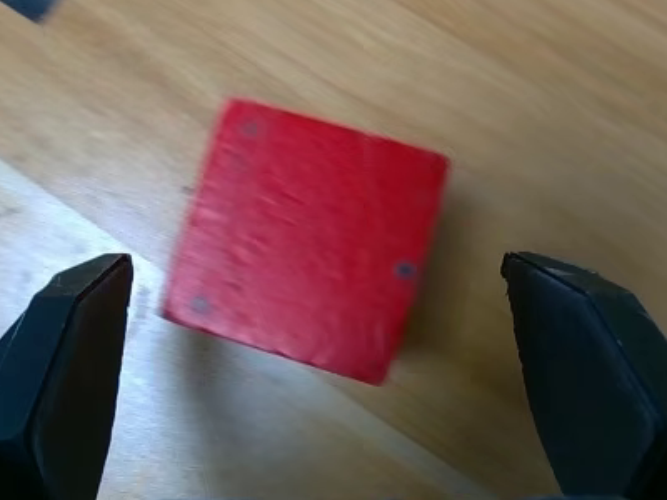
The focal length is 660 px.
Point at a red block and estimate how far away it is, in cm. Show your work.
Position in the image: (307, 237)
Edges: (188, 201), (419, 273)
Size in pixels = √((419 - 188)² + (273 - 201)²) = 242 px
Physical size ≈ 4.0 cm
Distance = focal length × physical size / size in pixels = 660 × 4.0 / 242 = 10.9 cm
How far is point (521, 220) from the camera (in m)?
0.14
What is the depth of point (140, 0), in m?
0.16
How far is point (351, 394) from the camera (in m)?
0.14
